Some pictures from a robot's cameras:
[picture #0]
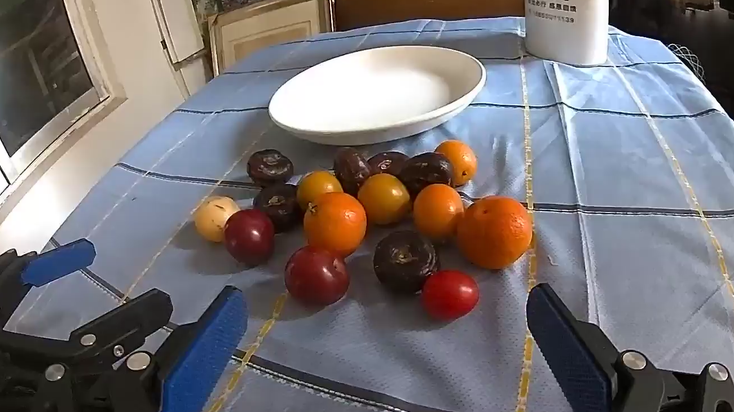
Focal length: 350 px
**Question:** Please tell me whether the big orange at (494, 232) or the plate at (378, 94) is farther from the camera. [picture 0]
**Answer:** The plate.

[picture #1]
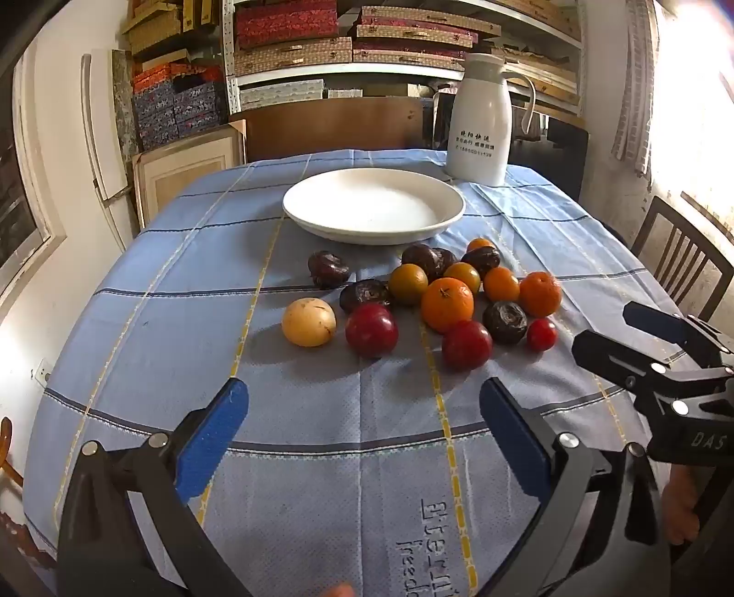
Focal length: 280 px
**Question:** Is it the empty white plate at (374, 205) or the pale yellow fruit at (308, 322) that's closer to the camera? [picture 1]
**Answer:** The pale yellow fruit.

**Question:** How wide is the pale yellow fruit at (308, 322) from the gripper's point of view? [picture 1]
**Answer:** 0.044 meters.

